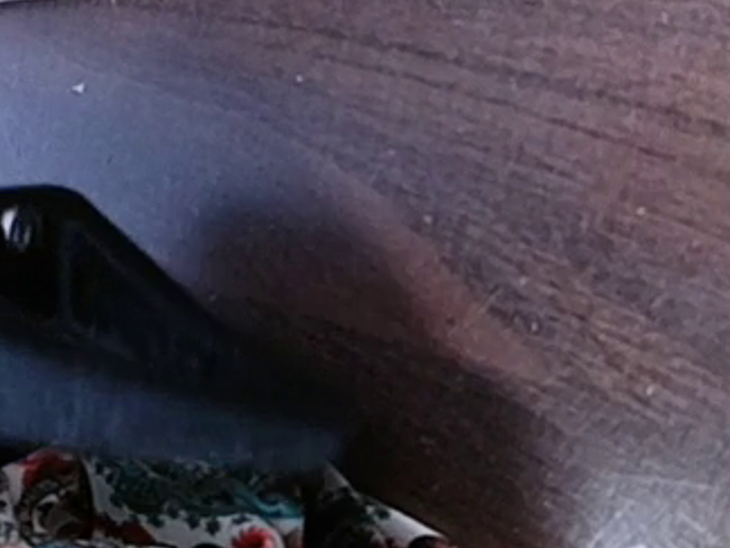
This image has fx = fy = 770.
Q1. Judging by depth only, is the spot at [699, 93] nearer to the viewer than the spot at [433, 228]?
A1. Yes

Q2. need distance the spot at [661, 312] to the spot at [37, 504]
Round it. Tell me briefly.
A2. About 3 in apart.

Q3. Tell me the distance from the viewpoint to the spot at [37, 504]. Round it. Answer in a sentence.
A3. It's roughly 3 in from the lens.

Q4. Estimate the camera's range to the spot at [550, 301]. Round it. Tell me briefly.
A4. Estimated at 3 in.

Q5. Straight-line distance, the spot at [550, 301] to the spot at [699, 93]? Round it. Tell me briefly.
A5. Around 1 in.

